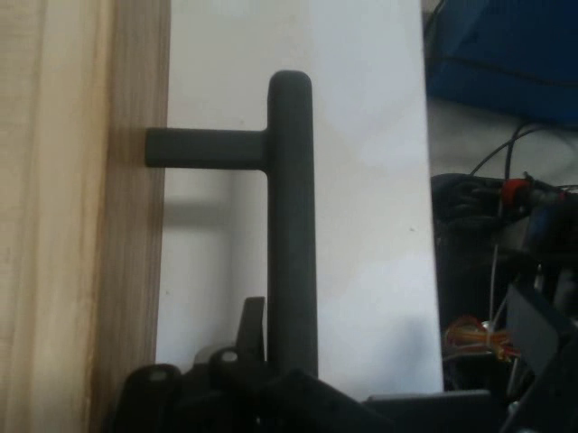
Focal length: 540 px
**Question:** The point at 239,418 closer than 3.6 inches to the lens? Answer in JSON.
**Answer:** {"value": false}

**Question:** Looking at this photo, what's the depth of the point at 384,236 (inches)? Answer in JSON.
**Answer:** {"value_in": 10.1}

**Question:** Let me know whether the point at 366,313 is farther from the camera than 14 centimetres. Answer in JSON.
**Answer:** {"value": true}

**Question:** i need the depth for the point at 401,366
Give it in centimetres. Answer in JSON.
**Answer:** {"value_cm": 24.3}

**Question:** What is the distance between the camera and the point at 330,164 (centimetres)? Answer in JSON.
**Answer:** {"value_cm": 26.2}

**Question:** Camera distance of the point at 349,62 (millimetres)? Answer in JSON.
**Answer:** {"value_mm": 276}

